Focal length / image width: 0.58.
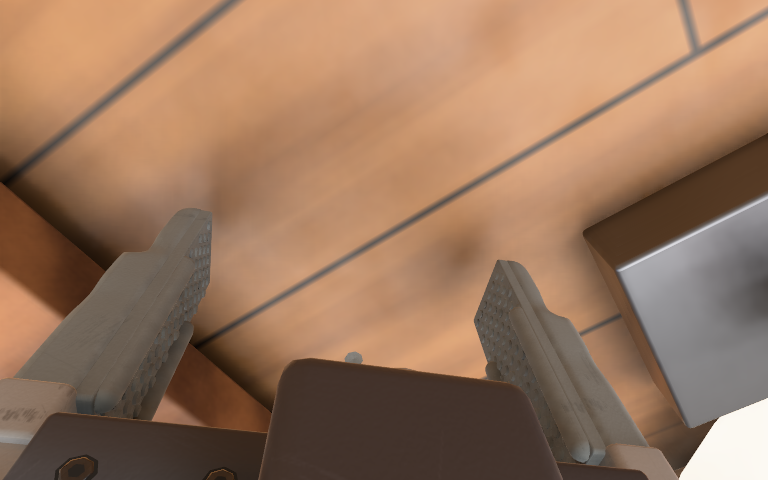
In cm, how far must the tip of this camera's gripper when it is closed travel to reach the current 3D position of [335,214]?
2.3

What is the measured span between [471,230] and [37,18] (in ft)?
0.500

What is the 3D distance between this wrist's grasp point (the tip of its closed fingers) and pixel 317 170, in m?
0.037

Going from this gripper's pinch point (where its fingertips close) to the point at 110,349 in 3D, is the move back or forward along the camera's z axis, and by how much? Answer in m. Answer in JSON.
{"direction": "back", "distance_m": 0.069}

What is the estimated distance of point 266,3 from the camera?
0.133 meters

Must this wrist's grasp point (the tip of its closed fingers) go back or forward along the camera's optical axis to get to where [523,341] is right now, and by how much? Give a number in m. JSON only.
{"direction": "back", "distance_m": 0.034}

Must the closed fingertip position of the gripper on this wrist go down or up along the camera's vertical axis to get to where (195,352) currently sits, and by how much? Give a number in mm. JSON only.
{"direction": "down", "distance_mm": 34}

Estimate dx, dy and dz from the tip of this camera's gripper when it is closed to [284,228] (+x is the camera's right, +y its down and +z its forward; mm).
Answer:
(-27, -15, 12)

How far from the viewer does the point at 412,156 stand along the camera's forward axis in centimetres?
15.8

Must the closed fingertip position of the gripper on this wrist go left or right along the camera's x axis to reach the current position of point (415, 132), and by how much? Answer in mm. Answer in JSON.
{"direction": "right", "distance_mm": 21}

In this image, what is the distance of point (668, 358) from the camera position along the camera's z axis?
0.567ft

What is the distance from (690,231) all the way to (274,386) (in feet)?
0.576

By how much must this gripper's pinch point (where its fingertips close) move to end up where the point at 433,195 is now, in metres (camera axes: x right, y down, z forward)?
(0.028, -0.027, 0.008)

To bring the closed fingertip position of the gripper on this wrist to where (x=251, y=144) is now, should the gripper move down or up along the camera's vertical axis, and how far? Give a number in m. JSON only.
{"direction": "up", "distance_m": 0.042}

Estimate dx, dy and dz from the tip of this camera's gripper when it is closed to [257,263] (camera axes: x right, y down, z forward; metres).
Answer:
(-0.038, -0.001, 0.019)

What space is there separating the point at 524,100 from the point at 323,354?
131mm

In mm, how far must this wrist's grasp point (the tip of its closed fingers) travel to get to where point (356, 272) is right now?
23

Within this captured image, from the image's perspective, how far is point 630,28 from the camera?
141 millimetres

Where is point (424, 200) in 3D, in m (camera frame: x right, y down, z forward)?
(0.015, -0.014, 0.166)

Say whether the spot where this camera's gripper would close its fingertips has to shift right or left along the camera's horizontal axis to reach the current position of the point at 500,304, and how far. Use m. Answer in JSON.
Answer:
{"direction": "right", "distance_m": 0.048}
